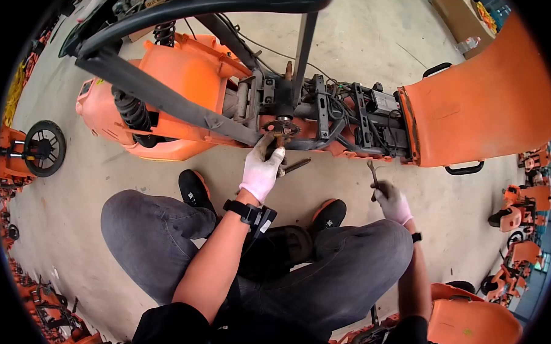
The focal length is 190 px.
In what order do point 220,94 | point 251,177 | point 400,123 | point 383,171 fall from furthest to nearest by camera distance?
1. point 383,171
2. point 400,123
3. point 220,94
4. point 251,177

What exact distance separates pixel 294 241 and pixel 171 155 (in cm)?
42.4

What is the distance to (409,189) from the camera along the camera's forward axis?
0.669m

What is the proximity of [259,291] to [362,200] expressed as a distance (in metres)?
0.501

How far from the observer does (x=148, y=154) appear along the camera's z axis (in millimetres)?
373

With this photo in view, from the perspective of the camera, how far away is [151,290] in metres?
0.208

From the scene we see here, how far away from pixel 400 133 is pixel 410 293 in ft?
1.373

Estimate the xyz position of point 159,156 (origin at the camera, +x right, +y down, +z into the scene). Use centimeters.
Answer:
(-26.9, -3.9, 37.8)

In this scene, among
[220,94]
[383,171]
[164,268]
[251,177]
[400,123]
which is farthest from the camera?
[383,171]

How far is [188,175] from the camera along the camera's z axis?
57.9cm

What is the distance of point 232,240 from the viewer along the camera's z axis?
300 millimetres

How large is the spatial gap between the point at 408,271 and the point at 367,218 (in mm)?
364

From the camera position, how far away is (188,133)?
1.116ft

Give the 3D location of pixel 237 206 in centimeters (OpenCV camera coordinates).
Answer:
(-6.7, 6.1, 32.4)

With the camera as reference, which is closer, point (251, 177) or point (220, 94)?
point (251, 177)

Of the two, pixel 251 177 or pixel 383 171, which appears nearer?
pixel 251 177

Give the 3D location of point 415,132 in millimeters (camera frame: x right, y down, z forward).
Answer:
(398, -117, 423)

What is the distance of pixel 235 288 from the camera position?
1.084 feet

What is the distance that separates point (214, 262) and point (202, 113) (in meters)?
0.231

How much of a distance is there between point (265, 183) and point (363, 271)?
0.226 metres

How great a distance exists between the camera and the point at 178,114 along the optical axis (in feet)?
0.725

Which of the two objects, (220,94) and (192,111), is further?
(220,94)

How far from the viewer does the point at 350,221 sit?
64.8 cm
